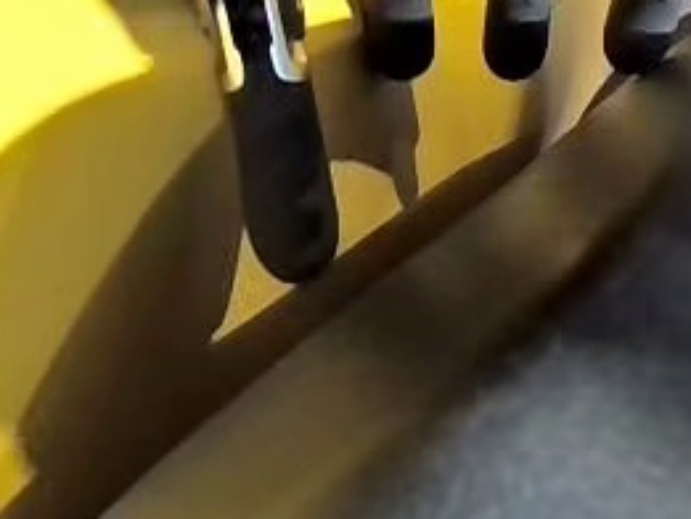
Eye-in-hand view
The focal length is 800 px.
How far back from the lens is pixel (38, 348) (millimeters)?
~123 mm.

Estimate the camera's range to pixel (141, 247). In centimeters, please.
~12.3 cm.

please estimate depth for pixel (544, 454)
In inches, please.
~2.7 in.

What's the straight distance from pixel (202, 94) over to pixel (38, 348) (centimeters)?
~4.3 cm.

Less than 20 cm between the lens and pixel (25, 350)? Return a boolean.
True

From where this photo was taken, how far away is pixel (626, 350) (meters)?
~0.074 m.

